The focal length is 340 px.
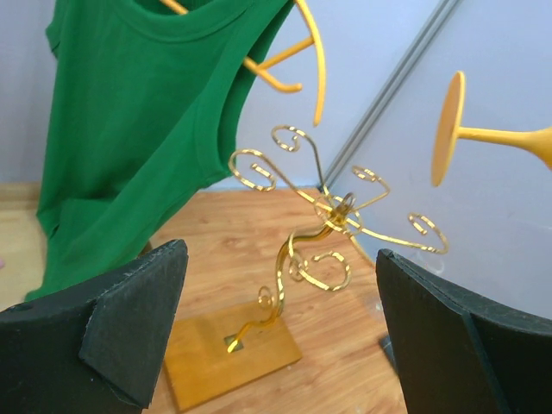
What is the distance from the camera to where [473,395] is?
73 millimetres

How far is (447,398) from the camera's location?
3.31 inches

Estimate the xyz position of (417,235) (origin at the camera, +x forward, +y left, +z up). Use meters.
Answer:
(0.827, -0.336, -0.061)

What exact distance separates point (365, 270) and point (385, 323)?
5.61 inches

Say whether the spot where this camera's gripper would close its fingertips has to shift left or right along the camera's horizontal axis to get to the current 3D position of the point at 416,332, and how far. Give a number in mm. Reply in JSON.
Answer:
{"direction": "right", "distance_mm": 43}

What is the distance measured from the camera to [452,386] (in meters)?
0.082

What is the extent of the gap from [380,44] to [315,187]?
1.382ft

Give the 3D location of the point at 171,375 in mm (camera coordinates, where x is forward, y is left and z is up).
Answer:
(449, 148, -223)

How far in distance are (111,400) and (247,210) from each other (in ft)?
2.334

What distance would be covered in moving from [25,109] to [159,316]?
533 millimetres

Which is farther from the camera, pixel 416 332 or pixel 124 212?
pixel 124 212

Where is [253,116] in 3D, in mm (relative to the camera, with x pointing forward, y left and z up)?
(720, 60, 201)

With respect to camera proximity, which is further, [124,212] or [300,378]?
[300,378]

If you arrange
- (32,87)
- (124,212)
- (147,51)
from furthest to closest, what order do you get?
1. (32,87)
2. (124,212)
3. (147,51)

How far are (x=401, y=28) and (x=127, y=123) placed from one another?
0.639 m

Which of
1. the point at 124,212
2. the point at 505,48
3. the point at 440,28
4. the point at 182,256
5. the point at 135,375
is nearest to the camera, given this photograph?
the point at 135,375

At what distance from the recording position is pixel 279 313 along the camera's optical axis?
1.399 ft

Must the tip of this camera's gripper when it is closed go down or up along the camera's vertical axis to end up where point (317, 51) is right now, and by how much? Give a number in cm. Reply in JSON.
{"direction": "up", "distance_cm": 14.9}

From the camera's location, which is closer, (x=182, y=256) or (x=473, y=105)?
(x=182, y=256)

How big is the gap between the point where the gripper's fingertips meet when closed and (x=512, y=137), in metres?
0.175

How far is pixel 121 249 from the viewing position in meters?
0.404

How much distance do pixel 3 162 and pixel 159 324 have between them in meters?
0.582

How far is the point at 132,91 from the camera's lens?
38.1cm

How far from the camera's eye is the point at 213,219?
2.375 ft

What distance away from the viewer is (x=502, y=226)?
67.9cm

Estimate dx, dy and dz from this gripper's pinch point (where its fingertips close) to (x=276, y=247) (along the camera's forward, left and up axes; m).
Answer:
(0.600, 0.010, -0.064)

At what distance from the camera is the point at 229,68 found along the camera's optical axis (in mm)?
303
